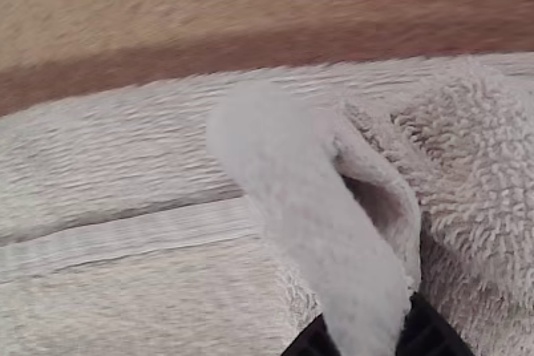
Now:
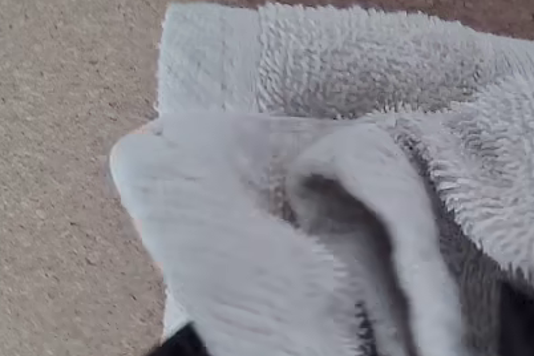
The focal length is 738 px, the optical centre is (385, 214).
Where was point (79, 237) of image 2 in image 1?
out of view
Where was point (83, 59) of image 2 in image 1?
out of view
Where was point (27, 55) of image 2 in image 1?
out of view
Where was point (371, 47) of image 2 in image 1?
out of view
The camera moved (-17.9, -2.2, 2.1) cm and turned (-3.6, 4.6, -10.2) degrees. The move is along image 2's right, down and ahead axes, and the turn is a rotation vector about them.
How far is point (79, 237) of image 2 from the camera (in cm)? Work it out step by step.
Match in image 1: out of view, so can't triangulate
Depth: about 17.2 cm
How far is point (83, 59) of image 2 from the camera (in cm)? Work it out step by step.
Match in image 1: out of view, so can't triangulate
Depth: about 16.5 cm
